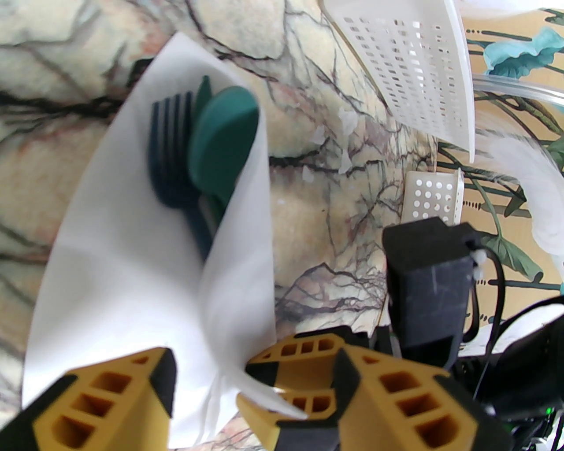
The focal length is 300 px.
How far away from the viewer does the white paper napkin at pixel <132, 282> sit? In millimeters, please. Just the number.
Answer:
113
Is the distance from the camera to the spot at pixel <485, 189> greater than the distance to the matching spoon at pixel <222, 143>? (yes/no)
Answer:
Yes
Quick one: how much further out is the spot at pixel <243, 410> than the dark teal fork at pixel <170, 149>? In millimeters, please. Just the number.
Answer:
21
